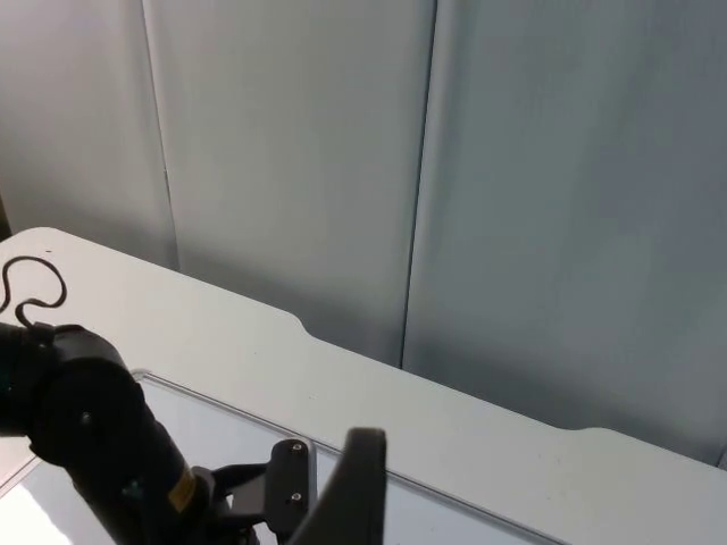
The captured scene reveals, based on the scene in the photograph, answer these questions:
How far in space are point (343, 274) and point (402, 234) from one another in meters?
0.122

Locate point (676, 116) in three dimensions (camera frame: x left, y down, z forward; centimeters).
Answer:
(-27.8, -15.6, 61.9)

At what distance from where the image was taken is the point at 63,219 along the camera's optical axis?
1.159m

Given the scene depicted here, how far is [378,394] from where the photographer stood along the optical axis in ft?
2.750

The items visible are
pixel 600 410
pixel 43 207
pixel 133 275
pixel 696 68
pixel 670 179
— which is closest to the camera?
pixel 696 68

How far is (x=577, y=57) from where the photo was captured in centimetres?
63.0

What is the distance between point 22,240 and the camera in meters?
1.069

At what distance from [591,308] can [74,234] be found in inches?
33.22

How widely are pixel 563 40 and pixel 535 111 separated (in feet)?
0.233

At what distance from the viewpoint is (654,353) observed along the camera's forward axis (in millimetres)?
761

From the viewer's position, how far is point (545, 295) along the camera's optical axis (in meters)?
0.785

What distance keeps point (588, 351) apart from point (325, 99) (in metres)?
0.417

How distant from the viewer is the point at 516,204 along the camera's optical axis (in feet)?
2.427

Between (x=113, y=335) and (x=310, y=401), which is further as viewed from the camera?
(x=113, y=335)

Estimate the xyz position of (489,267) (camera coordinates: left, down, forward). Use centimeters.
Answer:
(-14.6, -2.9, 80.1)

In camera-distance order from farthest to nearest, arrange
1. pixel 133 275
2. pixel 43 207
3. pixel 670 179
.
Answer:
pixel 43 207, pixel 133 275, pixel 670 179

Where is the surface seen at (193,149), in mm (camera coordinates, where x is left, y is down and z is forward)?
(226, -193, 933)

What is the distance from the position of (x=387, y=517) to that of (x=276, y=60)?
51.2 centimetres

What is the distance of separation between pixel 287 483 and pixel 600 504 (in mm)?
430

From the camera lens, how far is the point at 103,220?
43.83 inches

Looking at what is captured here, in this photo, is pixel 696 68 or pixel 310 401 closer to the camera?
pixel 696 68

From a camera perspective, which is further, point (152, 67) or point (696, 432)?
point (152, 67)

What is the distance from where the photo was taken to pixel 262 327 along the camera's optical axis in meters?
0.931
